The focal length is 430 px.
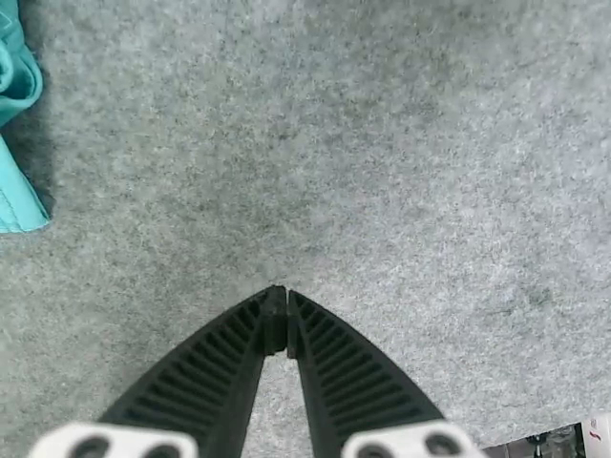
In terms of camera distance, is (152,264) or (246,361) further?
(152,264)

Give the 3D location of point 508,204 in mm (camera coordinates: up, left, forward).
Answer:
(14, -105, 234)

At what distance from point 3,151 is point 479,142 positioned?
9.11 inches

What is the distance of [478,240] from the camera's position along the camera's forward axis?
24.1cm

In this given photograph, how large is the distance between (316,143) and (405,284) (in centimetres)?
9.6

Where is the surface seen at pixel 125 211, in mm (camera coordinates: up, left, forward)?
(10, 98, 224)

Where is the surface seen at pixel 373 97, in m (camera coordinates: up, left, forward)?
(0.065, -0.029, 0.212)

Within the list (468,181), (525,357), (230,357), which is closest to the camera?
(230,357)

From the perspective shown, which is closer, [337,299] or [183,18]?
[183,18]

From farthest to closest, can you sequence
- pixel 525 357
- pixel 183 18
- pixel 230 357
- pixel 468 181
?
pixel 525 357 → pixel 468 181 → pixel 183 18 → pixel 230 357

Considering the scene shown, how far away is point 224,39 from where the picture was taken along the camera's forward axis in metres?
0.200

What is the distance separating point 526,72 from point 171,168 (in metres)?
0.182

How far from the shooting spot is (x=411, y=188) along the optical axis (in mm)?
228

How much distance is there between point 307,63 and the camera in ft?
0.673

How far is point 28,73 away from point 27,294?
0.386 ft

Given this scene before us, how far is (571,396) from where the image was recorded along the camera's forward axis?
280 mm

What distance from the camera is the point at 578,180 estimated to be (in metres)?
0.232

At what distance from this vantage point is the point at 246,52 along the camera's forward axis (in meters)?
0.202

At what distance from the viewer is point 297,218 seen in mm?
230

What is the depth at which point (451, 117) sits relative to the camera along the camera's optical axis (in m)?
0.217

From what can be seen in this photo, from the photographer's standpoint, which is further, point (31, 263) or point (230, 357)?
point (31, 263)

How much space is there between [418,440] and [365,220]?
0.165 meters

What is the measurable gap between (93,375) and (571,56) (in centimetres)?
31.1
